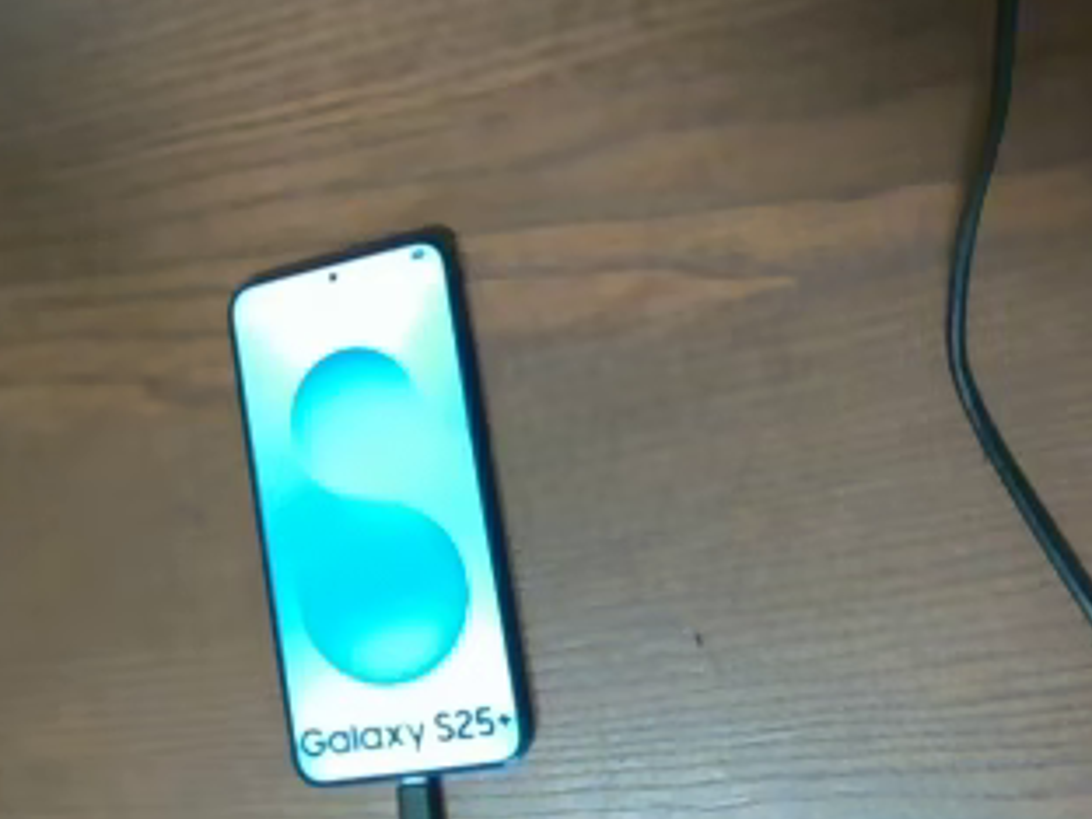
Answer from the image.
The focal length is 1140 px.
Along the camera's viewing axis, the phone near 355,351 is thirty-four centimetres out.
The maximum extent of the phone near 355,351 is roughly sixteen centimetres.
